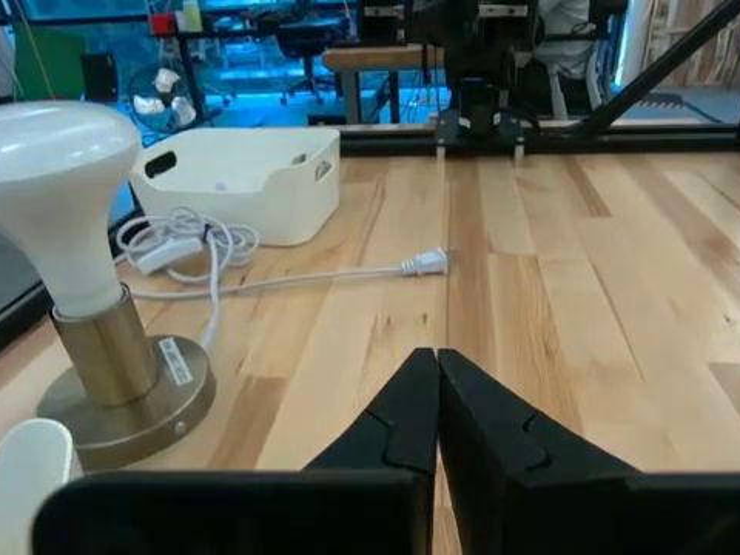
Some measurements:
Please tell me the depth of the point at (x=50, y=34) as seen from the camera. Answer in inches. Round it. Digits only.
Answer: 160
In this image, which is closer: the point at (x=34, y=295) or the point at (x=622, y=111)?
Answer: point at (x=34, y=295)
What depth would a depth sensor at the camera report for the point at (x=185, y=241), in inches? Round it. Digits only.
Answer: 18
Depth to the point at (x=578, y=281), please. Answer in inches. Round it. Digits only.
Answer: 16
